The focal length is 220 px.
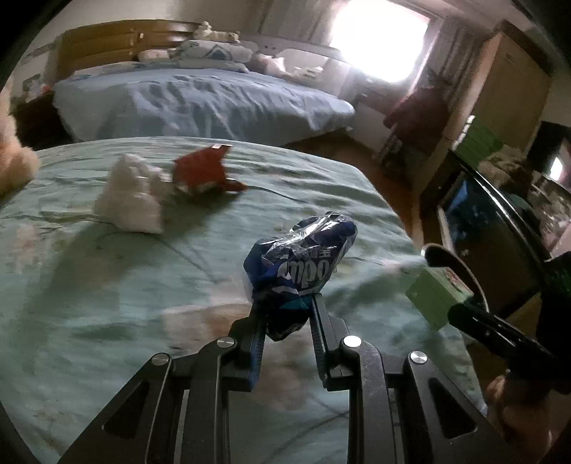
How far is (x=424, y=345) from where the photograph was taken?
0.636 ft

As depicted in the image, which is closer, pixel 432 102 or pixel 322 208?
pixel 322 208

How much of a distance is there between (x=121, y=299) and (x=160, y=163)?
21.1 cm

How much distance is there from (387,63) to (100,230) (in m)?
2.65

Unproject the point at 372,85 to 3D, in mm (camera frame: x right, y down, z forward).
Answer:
(867, -1612, 1797)

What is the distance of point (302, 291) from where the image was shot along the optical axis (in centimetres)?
10.4

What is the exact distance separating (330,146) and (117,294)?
5.258 ft

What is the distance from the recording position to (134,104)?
12.49 inches

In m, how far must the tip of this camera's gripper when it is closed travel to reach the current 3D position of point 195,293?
0.08

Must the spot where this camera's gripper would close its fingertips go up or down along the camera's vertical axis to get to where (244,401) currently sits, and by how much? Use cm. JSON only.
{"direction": "down", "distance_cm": 7.4}

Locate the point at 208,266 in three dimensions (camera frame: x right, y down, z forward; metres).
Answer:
(-0.071, 0.022, 0.189)

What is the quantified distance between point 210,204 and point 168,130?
278mm

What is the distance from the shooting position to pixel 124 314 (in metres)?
0.13

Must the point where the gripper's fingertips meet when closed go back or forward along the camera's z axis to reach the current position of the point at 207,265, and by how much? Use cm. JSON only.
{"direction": "forward", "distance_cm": 5.9}

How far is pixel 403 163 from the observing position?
5.968 feet

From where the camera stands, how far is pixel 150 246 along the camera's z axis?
0.582ft

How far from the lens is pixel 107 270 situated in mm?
144

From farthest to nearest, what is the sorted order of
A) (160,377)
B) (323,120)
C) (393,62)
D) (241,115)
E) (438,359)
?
1. (393,62)
2. (323,120)
3. (241,115)
4. (438,359)
5. (160,377)

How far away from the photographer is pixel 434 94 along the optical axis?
1.31 metres

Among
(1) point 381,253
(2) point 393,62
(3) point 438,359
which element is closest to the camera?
(3) point 438,359

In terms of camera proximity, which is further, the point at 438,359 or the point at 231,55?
the point at 231,55

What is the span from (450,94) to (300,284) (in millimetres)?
2304

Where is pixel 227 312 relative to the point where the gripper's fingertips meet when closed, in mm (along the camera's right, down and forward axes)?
(-47, 20, 33)

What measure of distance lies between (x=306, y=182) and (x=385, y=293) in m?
0.20

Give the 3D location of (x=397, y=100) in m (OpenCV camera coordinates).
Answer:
(1.104, -1.429, 1.763)

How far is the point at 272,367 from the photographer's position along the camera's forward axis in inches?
5.79

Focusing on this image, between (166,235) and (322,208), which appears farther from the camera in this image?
(322,208)
